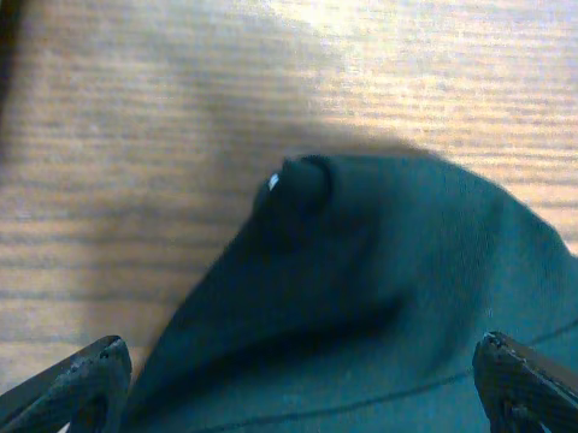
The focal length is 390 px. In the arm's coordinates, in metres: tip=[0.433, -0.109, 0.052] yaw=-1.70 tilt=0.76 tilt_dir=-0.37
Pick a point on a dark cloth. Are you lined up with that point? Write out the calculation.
Dark cloth: pixel (388, 259)
Going straight down, the gripper lands at: (268, 345)
Error right in the image ≈ 0.048 m
Error up in the image ≈ 0.033 m
Image right, in the arm's axes = (cos(yaw), sin(yaw)) = (cos(-1.70), sin(-1.70)) = (-0.129, -0.992)
Image up, in the arm's axes = (-sin(yaw), cos(yaw)) = (0.992, -0.129)
Move = error right * image right + error up * image up = 0.048 * (-0.129, -0.992) + 0.033 * (0.992, -0.129) = (0.027, -0.052) m
New position = tip + move = (0.433, -0.109) + (0.027, -0.052) = (0.460, -0.161) m
Distance to move = sqrt(0.027^2 + (-0.052)^2) = 0.059 m
Lined up (within 0.02 m)? 0.059 >= 0.02, so no
